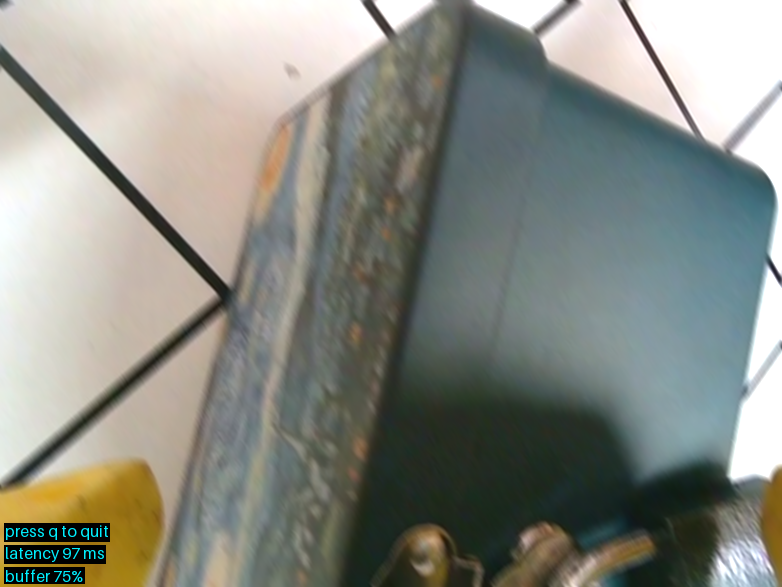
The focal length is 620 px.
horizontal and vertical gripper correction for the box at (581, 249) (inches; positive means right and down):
0.7, -1.3
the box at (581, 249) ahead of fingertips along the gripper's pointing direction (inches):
0.8
